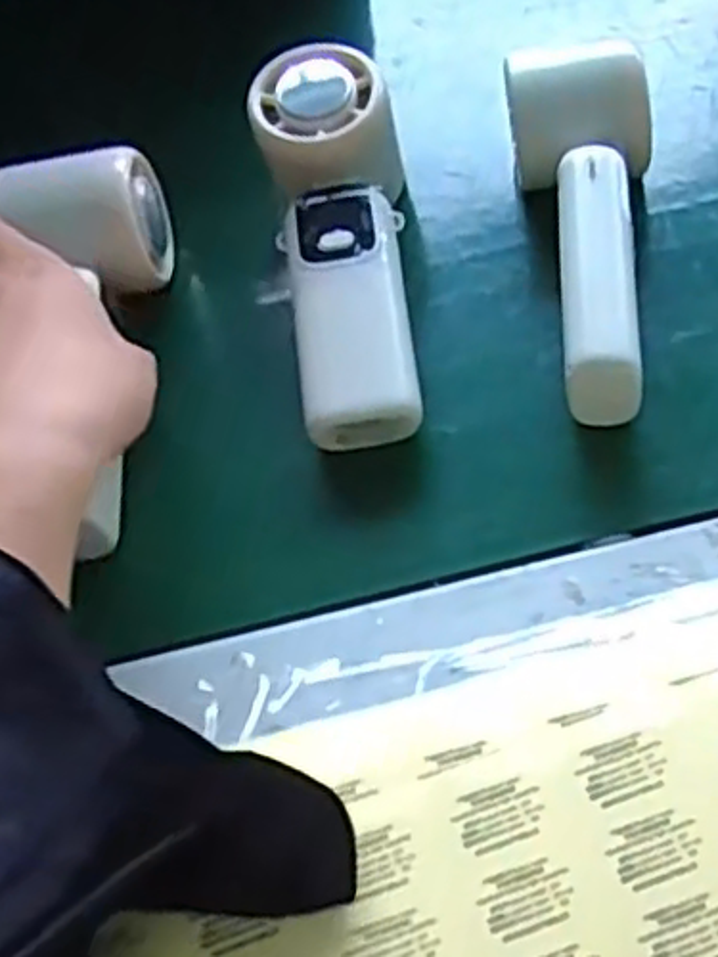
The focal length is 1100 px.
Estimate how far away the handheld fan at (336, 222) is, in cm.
43.5
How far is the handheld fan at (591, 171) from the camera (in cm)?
41.6
